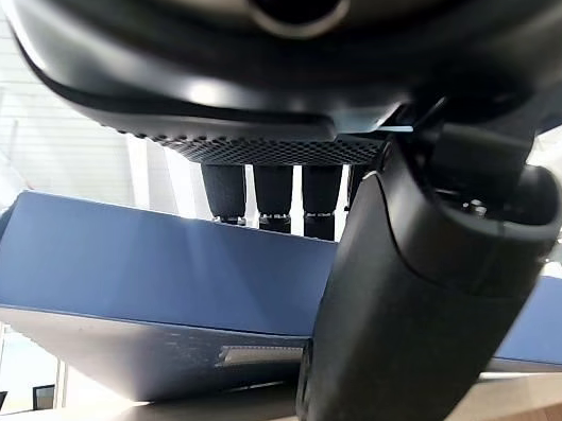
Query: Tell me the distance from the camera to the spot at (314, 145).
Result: It's roughly 79mm from the lens.
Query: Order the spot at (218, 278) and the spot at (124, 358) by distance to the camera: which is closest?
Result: The closer one is the spot at (218, 278).
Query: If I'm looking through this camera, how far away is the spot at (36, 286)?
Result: Depth: 89mm.
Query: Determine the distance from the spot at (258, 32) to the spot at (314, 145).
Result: Approximately 31mm.
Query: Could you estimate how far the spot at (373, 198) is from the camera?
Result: I'd estimate 63mm.
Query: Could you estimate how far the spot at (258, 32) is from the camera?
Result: Depth: 53mm.
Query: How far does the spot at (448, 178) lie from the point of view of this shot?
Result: I'd estimate 56mm.
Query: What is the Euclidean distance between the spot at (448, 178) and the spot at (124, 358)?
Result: Looks like 130mm.
